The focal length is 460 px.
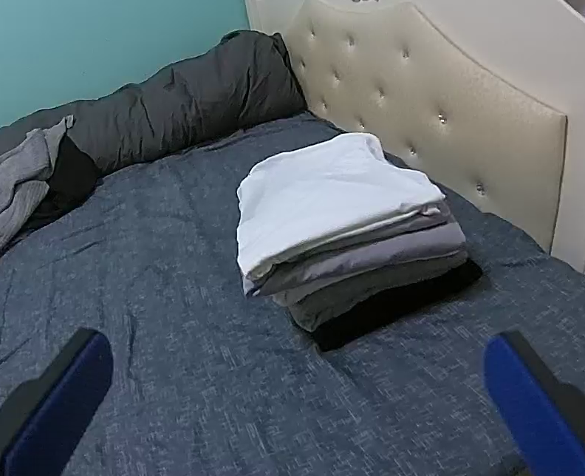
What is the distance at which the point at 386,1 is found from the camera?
753mm

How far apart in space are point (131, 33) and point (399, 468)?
1390 millimetres

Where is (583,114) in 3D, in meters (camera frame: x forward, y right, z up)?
(0.484, 0.375, 0.153)

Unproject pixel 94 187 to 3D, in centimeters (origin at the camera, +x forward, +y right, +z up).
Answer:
(112.1, -52.5, 12.7)

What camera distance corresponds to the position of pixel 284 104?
121.3 centimetres

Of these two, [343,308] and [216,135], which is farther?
[216,135]

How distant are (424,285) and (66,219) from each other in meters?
0.84

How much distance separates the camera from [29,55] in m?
1.19

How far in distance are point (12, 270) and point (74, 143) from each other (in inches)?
17.37

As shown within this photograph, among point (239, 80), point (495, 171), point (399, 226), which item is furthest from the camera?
point (239, 80)

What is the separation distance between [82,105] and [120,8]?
0.33 m

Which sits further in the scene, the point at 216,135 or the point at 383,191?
the point at 216,135

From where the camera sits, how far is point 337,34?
94.5cm

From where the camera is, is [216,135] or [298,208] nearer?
[298,208]

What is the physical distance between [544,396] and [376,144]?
0.64 m

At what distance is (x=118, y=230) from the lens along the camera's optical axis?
3.040 ft

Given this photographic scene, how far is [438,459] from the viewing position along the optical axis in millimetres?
412

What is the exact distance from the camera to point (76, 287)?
30.53 inches

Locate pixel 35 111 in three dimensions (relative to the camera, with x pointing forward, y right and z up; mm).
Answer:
(1253, -829, 389)

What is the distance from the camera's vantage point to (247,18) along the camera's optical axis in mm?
1406

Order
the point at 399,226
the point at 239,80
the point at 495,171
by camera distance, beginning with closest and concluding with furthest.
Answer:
the point at 399,226 → the point at 495,171 → the point at 239,80

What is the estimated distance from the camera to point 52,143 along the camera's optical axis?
1.11 meters

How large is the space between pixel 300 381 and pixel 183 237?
16.87 inches
